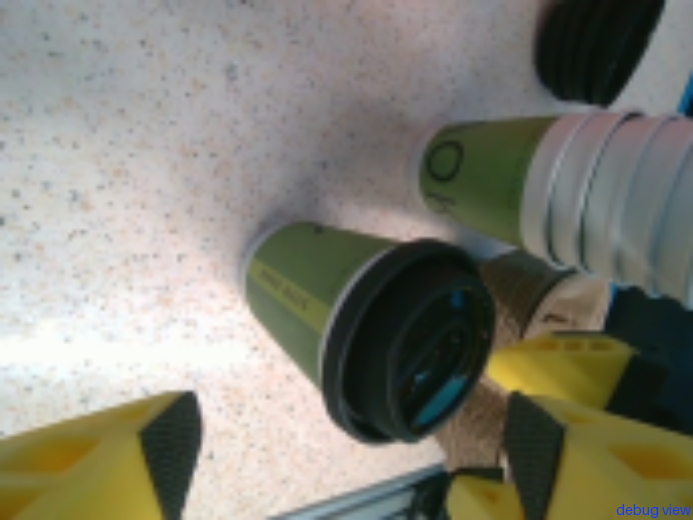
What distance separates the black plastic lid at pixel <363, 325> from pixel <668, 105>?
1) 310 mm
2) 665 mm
2)
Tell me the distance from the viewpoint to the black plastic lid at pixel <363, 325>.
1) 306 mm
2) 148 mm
2)
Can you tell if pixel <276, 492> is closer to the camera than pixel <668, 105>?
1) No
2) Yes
2)
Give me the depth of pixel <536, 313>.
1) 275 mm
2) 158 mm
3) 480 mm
1)
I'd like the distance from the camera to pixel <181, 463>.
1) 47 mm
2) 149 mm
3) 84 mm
3)
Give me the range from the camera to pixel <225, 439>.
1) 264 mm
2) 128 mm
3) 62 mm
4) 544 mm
1)
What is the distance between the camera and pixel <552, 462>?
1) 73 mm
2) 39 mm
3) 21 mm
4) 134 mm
1)
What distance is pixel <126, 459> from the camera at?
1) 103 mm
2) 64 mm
2)
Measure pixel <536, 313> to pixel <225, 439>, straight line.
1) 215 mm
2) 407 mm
1)
